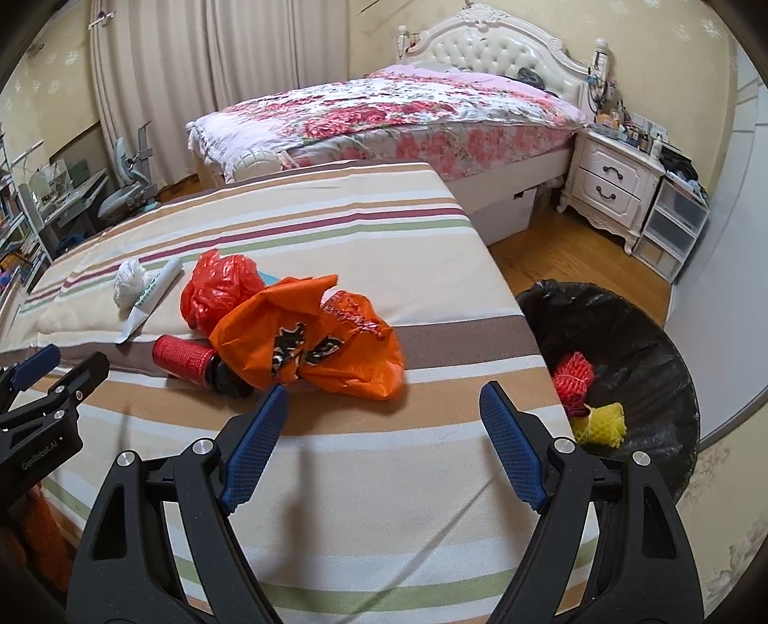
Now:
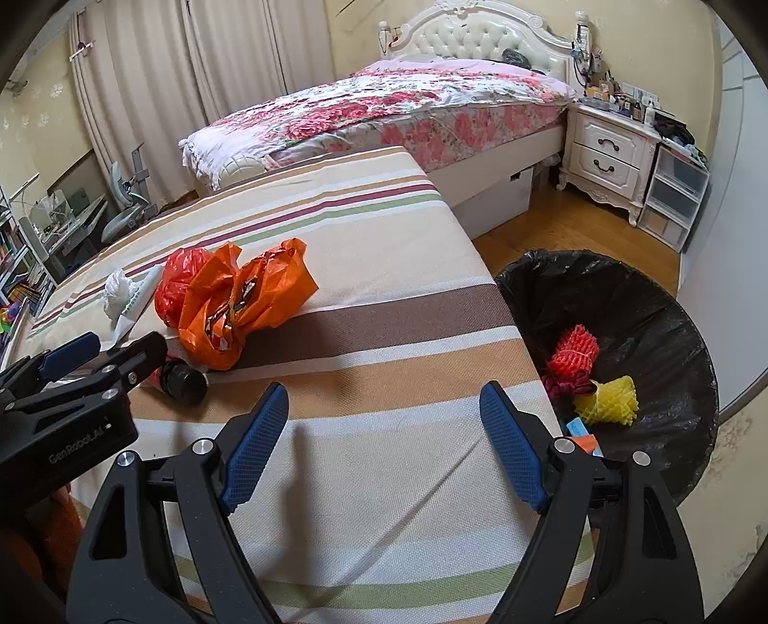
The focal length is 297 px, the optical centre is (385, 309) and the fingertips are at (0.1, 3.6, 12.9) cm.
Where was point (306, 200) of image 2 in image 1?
[336, 208]
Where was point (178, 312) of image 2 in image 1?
[212, 319]
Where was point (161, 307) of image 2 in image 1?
[188, 309]
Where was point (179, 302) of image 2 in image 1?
[215, 310]
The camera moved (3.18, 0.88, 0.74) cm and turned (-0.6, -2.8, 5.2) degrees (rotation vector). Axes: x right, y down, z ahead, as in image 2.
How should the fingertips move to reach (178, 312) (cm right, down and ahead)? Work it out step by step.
Same point in image 1: (212, 319)
Lens distortion: too large to triangulate
Estimated depth ≈ 14.0 cm
Right of the camera ≈ -11.9 cm
Down from the camera ≈ 0.2 cm
From the fingertips = (right, down, depth) − fingertips = (-11.9, 0.2, 14.0) − (0.1, 3.6, 12.9) = (-12.0, -3.4, 1.1) cm
Between the fingers? no
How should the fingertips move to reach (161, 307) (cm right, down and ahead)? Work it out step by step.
Same point in image 1: (188, 309)
Lens distortion: too large to triangulate
Estimated depth ≈ 14.3 cm
Right of the camera ≈ -13.7 cm
Down from the camera ≈ -0.1 cm
From the fingertips = (right, down, depth) − fingertips = (-13.7, -0.1, 14.3) − (0.1, 3.6, 12.9) = (-13.8, -3.7, 1.4) cm
Between the fingers? no
